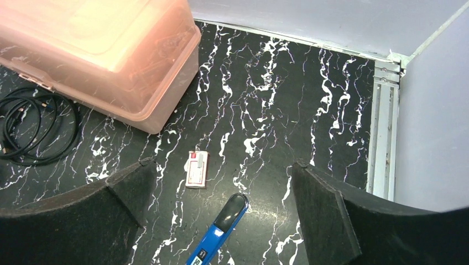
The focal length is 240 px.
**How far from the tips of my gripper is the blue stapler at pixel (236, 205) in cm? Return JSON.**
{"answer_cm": 25}

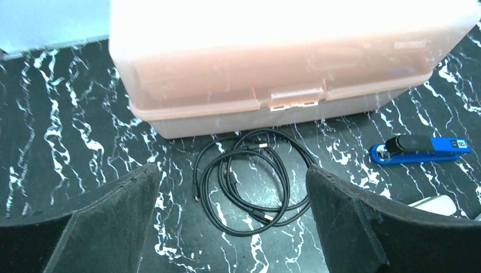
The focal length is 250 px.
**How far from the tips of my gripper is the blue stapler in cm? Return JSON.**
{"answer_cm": 33}

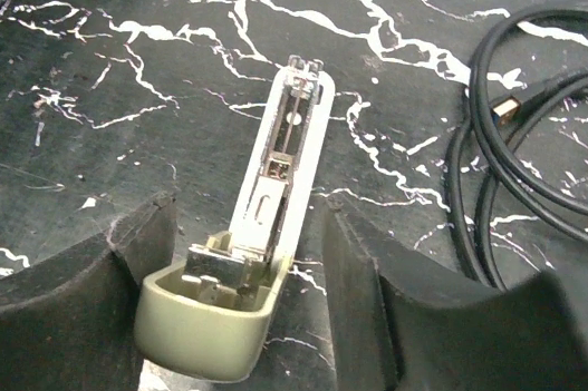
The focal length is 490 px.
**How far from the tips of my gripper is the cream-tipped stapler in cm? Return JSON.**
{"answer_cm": 6}

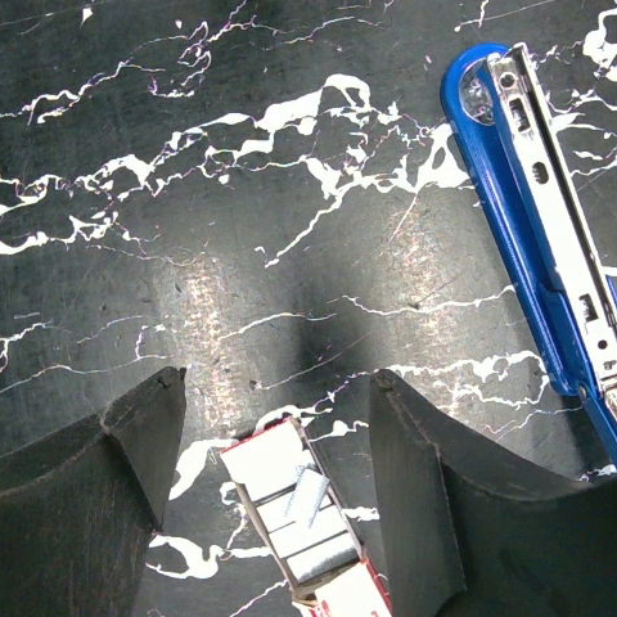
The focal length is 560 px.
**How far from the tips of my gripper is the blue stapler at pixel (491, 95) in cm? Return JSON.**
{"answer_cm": 15}

